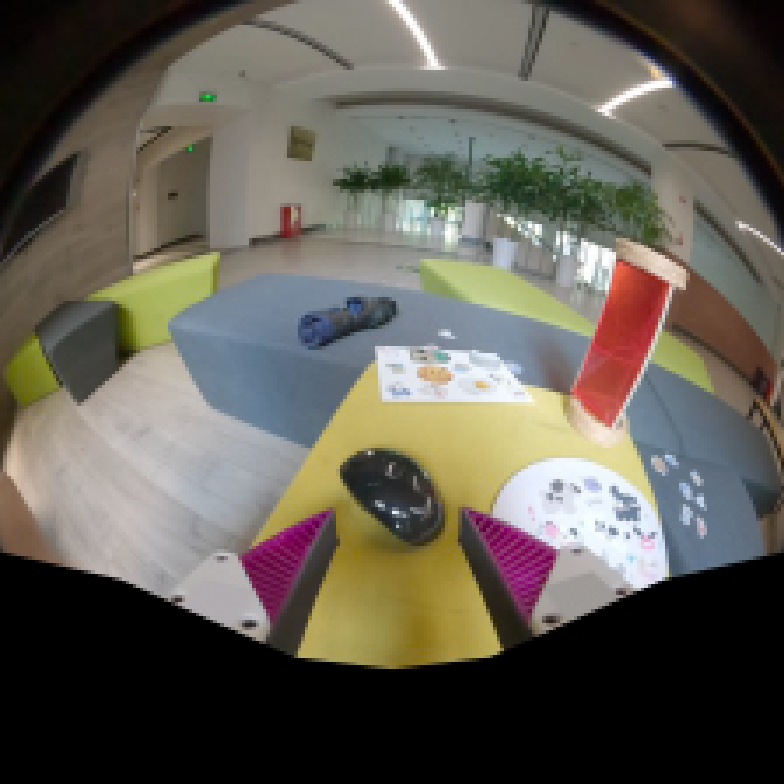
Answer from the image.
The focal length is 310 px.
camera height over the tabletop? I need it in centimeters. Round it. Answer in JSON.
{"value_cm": 22}

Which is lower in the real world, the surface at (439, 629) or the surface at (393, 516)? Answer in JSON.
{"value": "surface at (439, 629)"}

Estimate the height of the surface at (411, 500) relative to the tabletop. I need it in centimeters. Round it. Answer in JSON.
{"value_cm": 3}

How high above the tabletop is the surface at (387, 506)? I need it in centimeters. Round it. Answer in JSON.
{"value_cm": 3}

